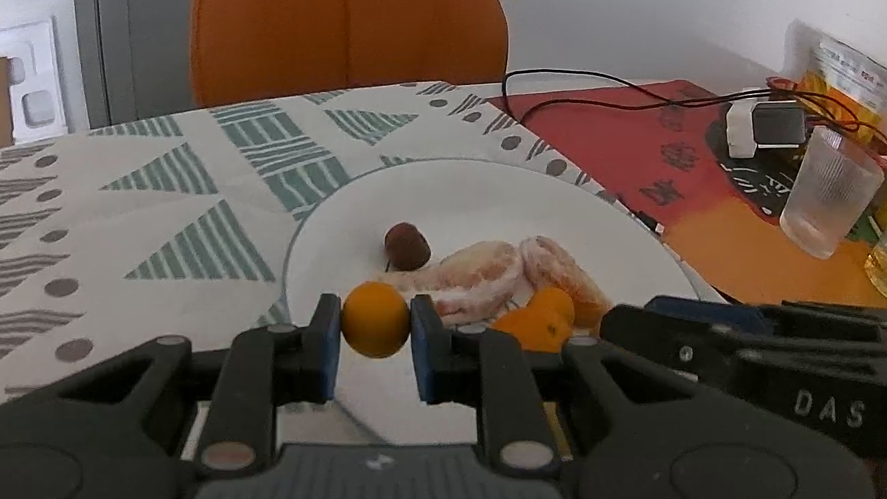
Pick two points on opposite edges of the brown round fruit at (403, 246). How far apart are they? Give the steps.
Real span: about 2.3 cm
Endpoints: (384, 251), (427, 242)
Span in pixels = sqrt((427 - 384)^2 + (251 - 242)^2) = 44 px
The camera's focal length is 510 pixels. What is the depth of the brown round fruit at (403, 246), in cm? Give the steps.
Distance from the camera = focal length * real span / span in pixels = 510 * 2.3 / 44 = 26.7 cm
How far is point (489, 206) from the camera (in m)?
0.296
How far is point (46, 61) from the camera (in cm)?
124.8
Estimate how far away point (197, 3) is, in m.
0.531
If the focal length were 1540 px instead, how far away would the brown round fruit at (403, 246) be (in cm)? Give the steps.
Distance from the camera = focal length * real span / span in pixels = 1540 * 2.3 / 44 = 80.5 cm
